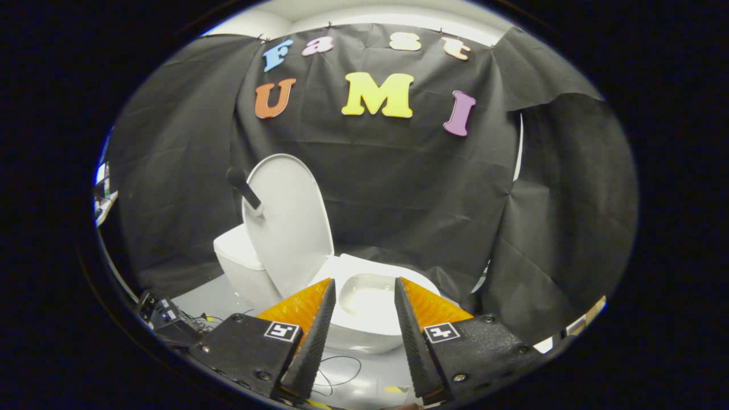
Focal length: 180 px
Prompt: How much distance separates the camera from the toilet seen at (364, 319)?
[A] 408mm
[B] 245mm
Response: A

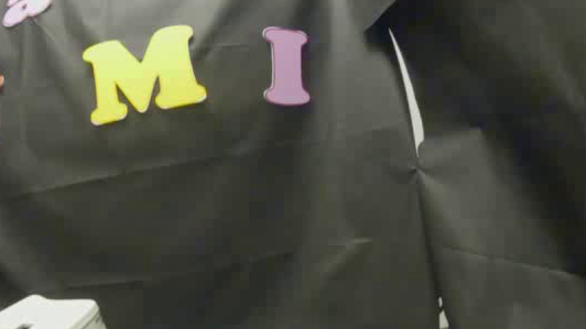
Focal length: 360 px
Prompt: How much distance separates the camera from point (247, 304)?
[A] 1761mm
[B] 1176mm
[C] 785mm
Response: B

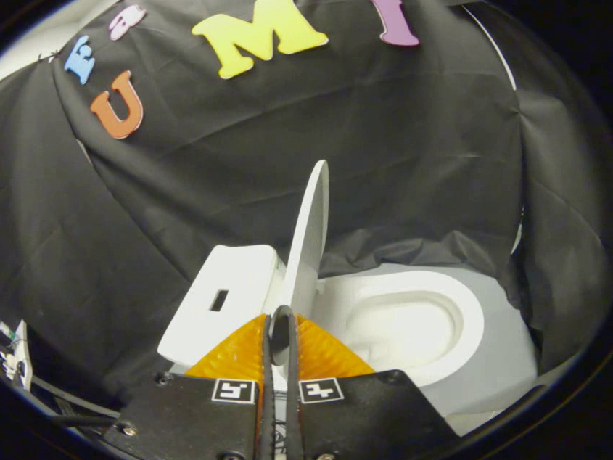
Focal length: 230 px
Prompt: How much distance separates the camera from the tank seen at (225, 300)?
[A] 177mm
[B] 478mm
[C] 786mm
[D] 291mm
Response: B

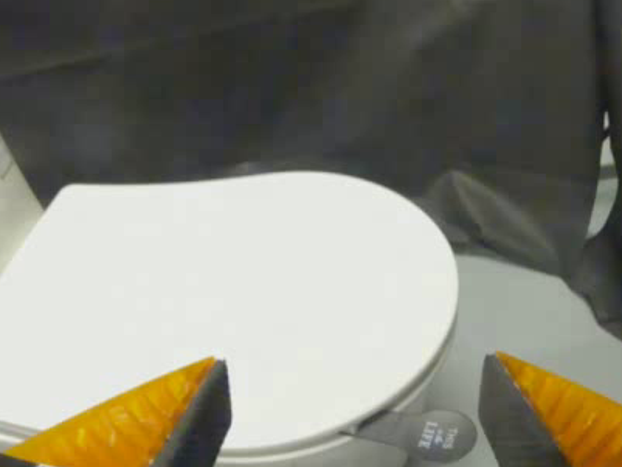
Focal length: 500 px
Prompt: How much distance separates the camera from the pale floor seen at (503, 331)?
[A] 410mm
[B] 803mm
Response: B

